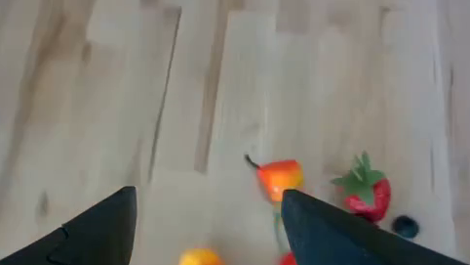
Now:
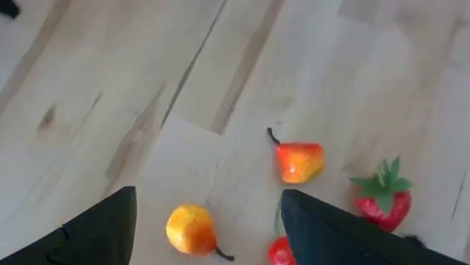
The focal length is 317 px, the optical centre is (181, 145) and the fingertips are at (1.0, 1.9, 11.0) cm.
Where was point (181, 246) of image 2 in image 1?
out of view
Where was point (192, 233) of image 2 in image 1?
out of view
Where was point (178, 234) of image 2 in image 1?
out of view
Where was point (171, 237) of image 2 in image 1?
out of view
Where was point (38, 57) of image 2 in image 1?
[19, 149]
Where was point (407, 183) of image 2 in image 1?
[380, 174]
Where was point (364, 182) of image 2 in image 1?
[343, 181]
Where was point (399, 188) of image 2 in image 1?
[375, 180]
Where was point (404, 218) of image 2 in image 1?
[389, 203]
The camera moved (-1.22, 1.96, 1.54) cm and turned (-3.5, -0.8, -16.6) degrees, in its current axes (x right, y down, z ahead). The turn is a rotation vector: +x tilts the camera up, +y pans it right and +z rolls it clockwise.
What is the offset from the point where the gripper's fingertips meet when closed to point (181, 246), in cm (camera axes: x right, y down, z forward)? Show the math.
Match in image 1: out of view, so can't triangulate
Depth ≈ 19.5 cm
Right of the camera = (x - centre x) * depth / focal length = (181 - 181) * 19.5 / 317 = 0.0 cm
Down from the camera = (y - centre y) * depth / focal length = (246 - 145) * 19.5 / 317 = 6.2 cm
Offset = (right, down, depth) - fingertips = (0.0, 6.2, 19.5) - (1.0, 1.9, 11.0) = (-1.0, 4.3, 8.5) cm
Between the fingers? no
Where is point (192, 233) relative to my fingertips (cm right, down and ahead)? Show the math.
Match in image 1: out of view, so can't triangulate
Depth ≈ 19.5 cm
Right of the camera = (x - centre x) * depth / focal length = (192 - 181) * 19.5 / 317 = 0.7 cm
Down from the camera = (y - centre y) * depth / focal length = (233 - 145) * 19.5 / 317 = 5.4 cm
Offset = (right, down, depth) - fingertips = (0.7, 5.4, 19.5) - (1.0, 1.9, 11.0) = (-0.3, 3.5, 8.5) cm
Between the fingers? no
